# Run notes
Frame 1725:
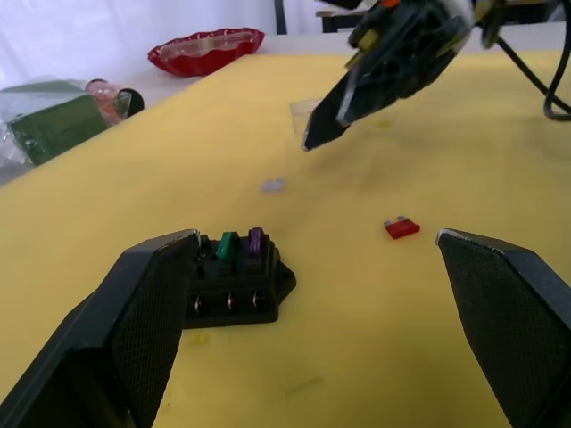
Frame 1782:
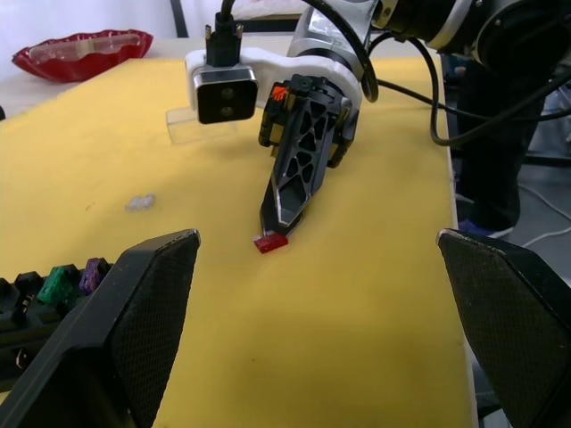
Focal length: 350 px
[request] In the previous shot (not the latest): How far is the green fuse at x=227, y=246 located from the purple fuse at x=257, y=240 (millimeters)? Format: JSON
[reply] {"result_mm": 16}
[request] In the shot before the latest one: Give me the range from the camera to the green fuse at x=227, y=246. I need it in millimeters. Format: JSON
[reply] {"result_mm": 186}
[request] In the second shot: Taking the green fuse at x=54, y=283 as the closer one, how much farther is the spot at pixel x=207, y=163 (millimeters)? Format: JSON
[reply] {"result_mm": 151}
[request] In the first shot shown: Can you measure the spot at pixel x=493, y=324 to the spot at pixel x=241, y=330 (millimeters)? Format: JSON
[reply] {"result_mm": 133}
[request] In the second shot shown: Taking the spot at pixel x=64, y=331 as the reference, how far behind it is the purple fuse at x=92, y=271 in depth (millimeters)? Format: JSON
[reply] {"result_mm": 93}
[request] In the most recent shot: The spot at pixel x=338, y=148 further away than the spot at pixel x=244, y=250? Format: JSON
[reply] {"result": true}
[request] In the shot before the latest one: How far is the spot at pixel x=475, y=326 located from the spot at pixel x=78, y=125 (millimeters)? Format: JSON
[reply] {"result_mm": 549}
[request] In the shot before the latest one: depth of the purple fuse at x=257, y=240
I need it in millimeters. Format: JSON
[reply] {"result_mm": 189}
